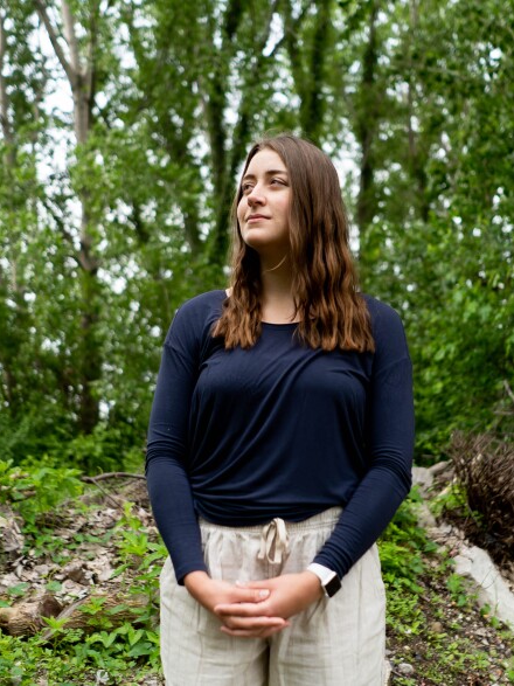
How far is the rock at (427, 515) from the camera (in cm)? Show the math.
Opposite edges: (421, 502), (429, 529)
Physical span ≈ 20.0 cm
Span in the image = √((429 - 421)² + (529 - 502)²) = 28 px
Focal length ≈ 770 px
Distance from the camera = focal length · physical span / span in the image = 770 · 20.0 / 28 = 550.0 cm
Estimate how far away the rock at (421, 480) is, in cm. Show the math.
Opposite edges: (422, 467), (423, 497)
Physical span ≈ 26.4 cm
Span in the image = √((423 - 422)² + (497 - 467)²) = 30 px
Distance from the camera = focal length · physical span / span in the image = 770 · 26.4 / 30 = 677.6 cm
